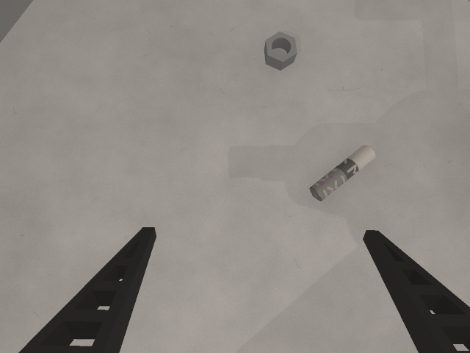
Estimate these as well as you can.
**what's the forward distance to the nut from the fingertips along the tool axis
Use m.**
For the fingertips to be even with the nut, the arm must advance 0.125 m.

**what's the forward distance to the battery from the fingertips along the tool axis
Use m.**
For the fingertips to be even with the battery, the arm must advance 0.061 m.

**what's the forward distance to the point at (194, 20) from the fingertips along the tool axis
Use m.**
For the fingertips to be even with the point at (194, 20), the arm must advance 0.142 m.

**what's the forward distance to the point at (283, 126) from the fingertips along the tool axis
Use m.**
For the fingertips to be even with the point at (283, 126), the arm must advance 0.090 m.

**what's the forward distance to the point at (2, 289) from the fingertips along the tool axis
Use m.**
For the fingertips to be even with the point at (2, 289), the arm must advance 0.021 m.

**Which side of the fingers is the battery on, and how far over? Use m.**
Compared with the fingertips, the battery sits off to the side by 0.054 m to the right.

